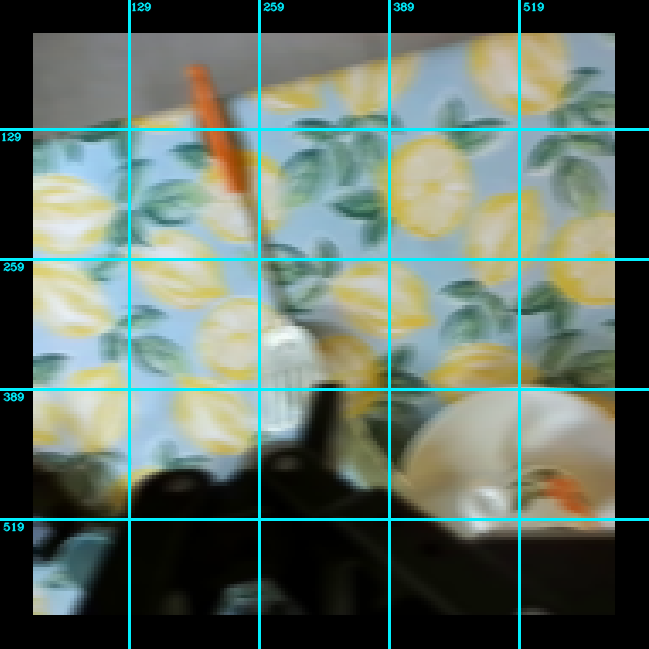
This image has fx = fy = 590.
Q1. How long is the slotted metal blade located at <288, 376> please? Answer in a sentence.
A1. Judging from the image, the slotted metal blade located at <288, 376> is about 0.091 meters long.

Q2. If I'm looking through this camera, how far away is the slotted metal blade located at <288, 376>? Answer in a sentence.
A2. The slotted metal blade located at <288, 376> lies at roughly 0.514 meters from the camera.

